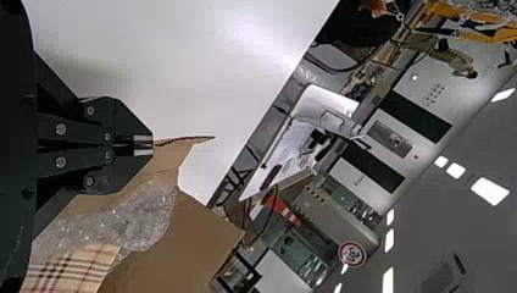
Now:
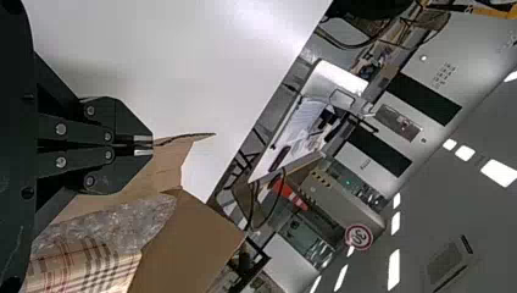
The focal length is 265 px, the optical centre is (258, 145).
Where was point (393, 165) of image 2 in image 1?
[386, 181]
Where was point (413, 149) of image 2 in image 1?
[406, 166]
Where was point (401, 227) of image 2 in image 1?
[395, 244]
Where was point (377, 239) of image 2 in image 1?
[370, 257]
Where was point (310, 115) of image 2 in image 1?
[300, 135]
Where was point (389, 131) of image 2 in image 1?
[382, 147]
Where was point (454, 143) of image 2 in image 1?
[445, 160]
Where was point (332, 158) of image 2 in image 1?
[326, 173]
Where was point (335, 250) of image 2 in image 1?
[330, 268]
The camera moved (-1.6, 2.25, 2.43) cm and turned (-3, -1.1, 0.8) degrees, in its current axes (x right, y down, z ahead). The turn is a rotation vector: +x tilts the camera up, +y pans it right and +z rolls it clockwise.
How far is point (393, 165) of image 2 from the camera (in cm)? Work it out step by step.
In image 1: (386, 181)
Lens distortion: small
Corrected for the turn = (386, 181) rotated by (3, 1.1, -0.8) degrees = (392, 165)
Parallax in x = 392 - 393 = -1 px, too small to triangulate
Depth by eye: about 897.3 cm
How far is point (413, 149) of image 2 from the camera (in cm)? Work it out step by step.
In image 1: (406, 166)
Lens distortion: small
Corrected for the turn = (406, 166) rotated by (3, 1.1, -0.8) degrees = (413, 150)
Parallax in y = 150 - 149 = 1 px, too small to triangulate
Depth by eye: about 861.1 cm
